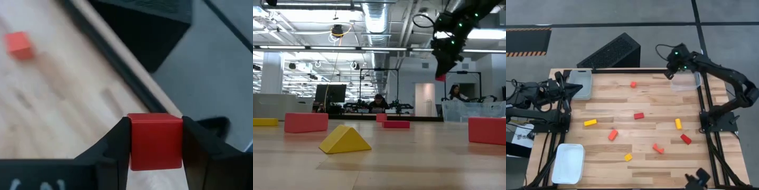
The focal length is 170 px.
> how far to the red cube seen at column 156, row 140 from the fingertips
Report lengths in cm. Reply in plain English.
The gap from the gripper tips to the red cube seen at column 156, row 140 is around 1.5 cm.
